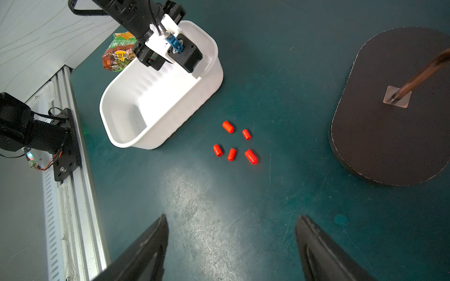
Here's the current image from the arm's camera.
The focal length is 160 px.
For the fingers to line up with the white storage box at x=150, y=100, the hand should shift 192mm left.
Projected onto the approach axis, the distance from the fingertips to the white storage box at x=150, y=100 comes to 317mm.
